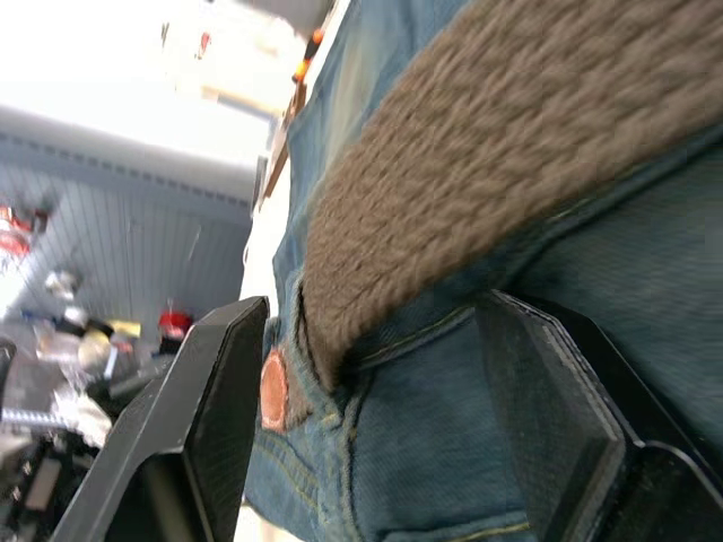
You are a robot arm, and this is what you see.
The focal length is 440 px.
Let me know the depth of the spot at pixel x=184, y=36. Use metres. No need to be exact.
0.67 metres

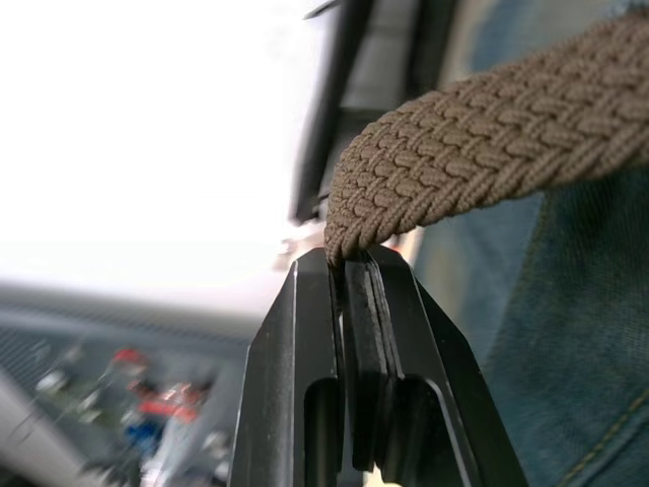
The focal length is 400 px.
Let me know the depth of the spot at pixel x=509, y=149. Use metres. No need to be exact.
0.06 metres

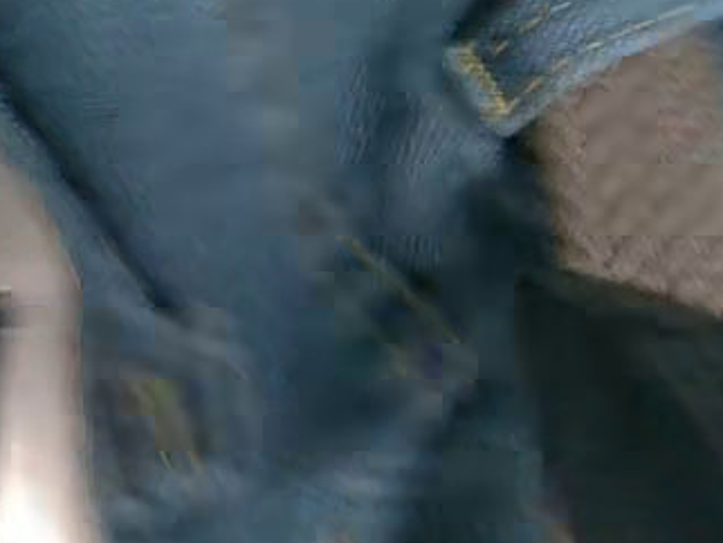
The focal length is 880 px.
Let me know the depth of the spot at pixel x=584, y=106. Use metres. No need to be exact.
0.11 metres

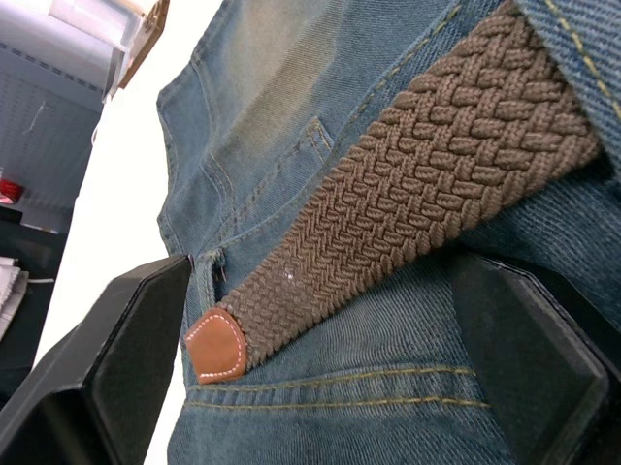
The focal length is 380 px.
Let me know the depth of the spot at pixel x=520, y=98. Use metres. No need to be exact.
0.07 metres

